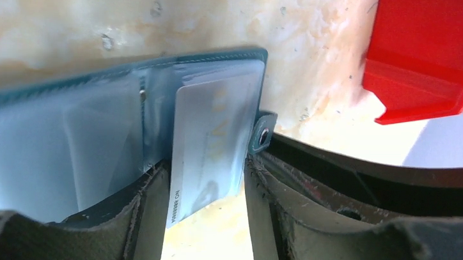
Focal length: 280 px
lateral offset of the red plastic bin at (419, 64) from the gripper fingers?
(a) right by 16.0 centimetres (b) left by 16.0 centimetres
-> (a) right by 16.0 centimetres
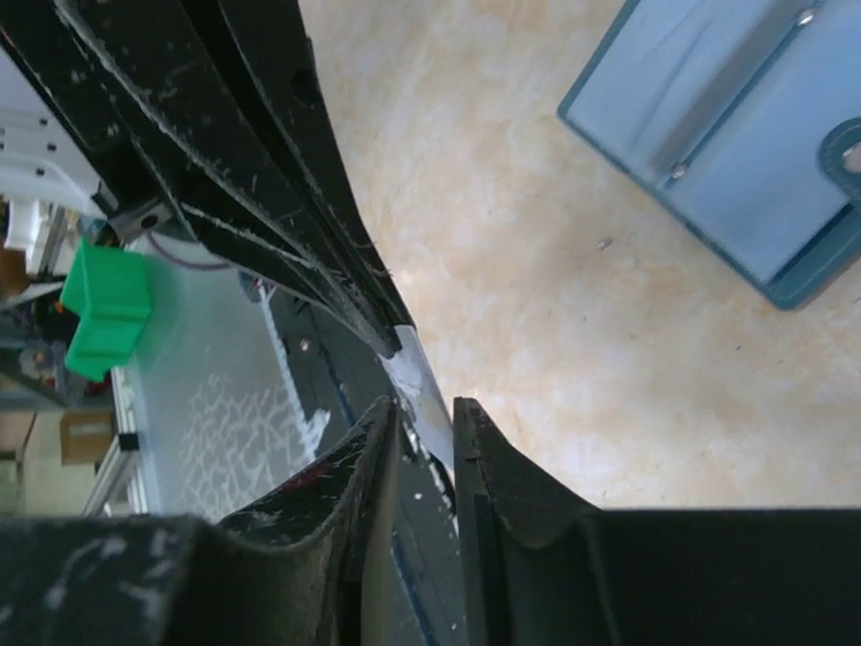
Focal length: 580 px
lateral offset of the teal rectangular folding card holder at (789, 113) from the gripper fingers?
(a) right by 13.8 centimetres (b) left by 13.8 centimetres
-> (a) right by 13.8 centimetres
